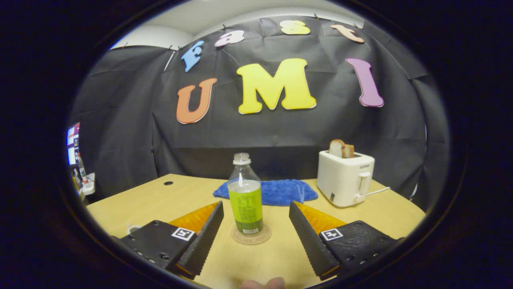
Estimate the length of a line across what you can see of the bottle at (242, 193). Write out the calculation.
Actual span ≈ 5.5 cm
Opposite edges: (229, 194), (261, 192)
Span in pixels = √((261 - 229)² + (194 - 192)²) = 32 px
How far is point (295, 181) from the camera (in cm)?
51.8
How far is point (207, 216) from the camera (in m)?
0.103
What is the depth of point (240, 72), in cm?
54.4
